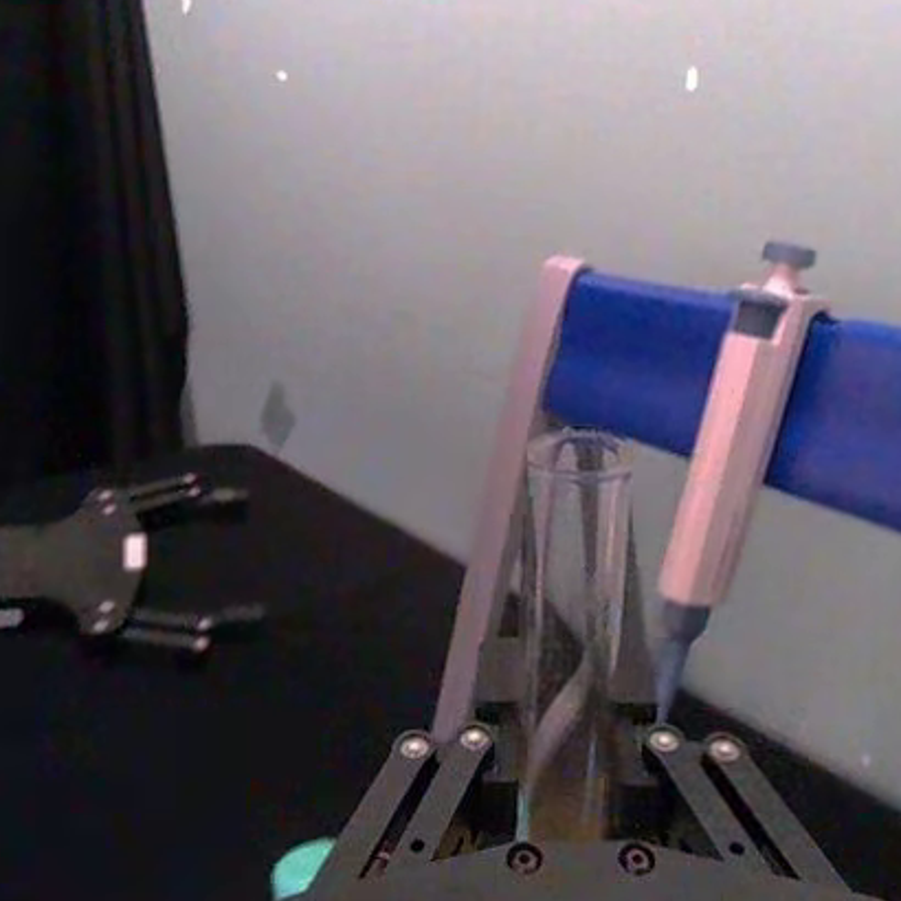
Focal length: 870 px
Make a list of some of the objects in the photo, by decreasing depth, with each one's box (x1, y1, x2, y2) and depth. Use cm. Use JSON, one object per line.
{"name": "pipette", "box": [655, 242, 826, 721], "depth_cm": 30.2}
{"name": "teal round cap", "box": [270, 839, 334, 901], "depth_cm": 24.5}

